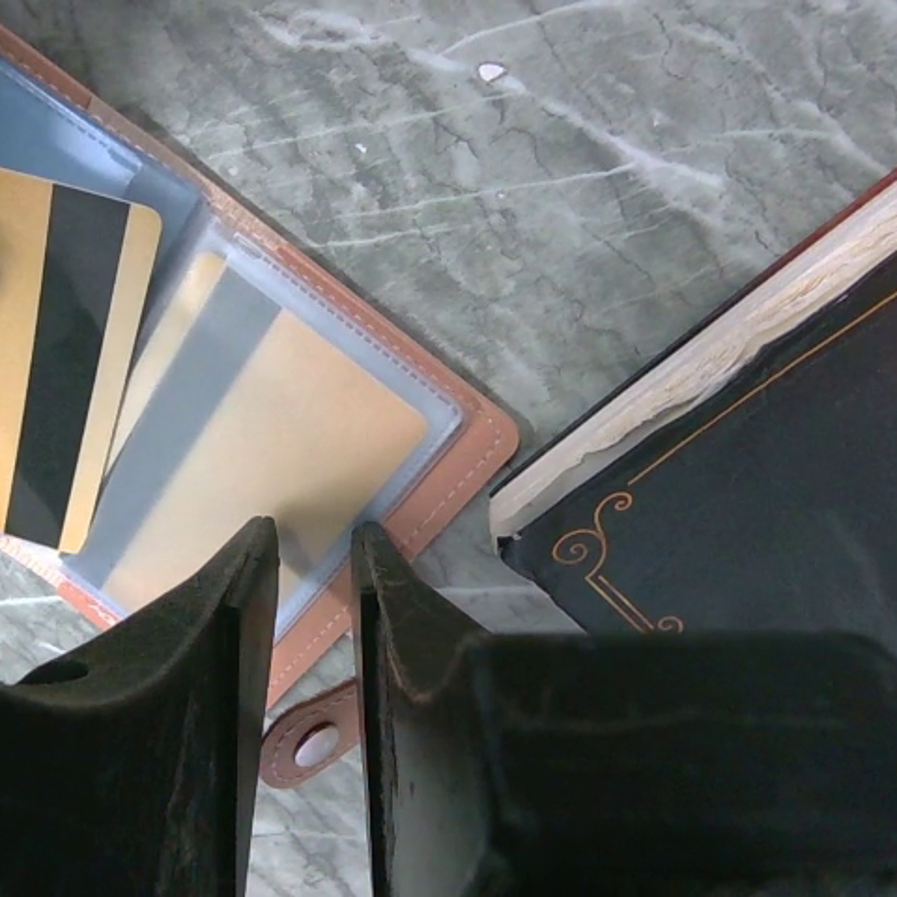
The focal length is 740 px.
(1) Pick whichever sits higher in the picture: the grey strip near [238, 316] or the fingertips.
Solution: the grey strip near [238, 316]
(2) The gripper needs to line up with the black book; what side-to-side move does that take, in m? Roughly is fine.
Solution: 0.07m right
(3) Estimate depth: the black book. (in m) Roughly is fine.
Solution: 0.12m
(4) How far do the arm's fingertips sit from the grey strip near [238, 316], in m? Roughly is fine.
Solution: 0.05m
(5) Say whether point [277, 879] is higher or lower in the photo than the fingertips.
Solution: lower
